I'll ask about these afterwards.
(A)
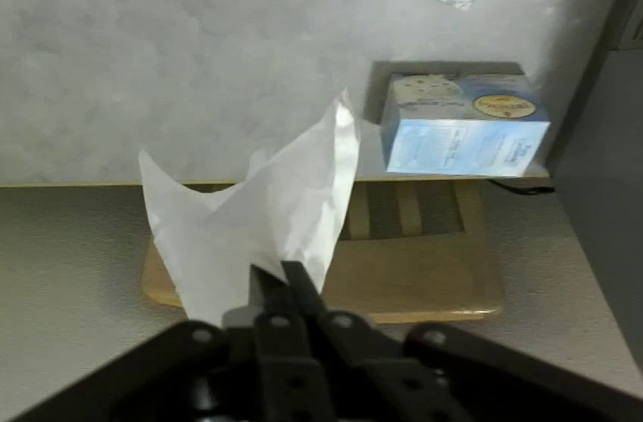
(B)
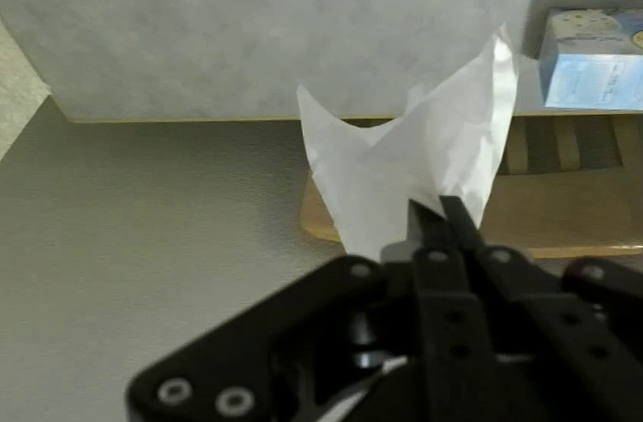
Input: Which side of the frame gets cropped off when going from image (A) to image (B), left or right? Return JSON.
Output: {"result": "right"}
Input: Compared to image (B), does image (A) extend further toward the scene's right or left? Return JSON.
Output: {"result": "right"}
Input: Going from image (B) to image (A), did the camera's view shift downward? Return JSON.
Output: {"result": "no"}
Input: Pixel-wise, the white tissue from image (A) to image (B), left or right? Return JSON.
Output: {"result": "right"}
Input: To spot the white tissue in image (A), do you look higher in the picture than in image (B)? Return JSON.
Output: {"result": "no"}
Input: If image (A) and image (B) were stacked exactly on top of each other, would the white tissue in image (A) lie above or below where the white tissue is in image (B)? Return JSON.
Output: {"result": "below"}
